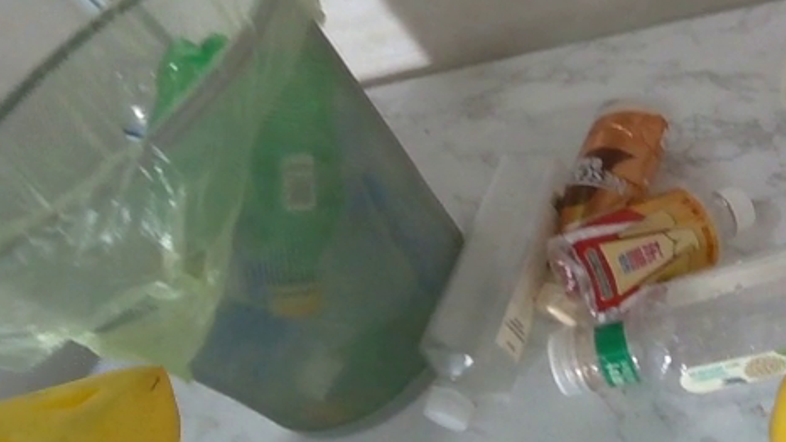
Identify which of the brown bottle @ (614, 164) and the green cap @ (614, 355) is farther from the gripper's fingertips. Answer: the brown bottle
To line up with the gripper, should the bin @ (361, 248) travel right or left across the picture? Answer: right
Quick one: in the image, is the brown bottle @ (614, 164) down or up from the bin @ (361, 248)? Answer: up
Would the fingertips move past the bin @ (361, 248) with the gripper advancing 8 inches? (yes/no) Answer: no
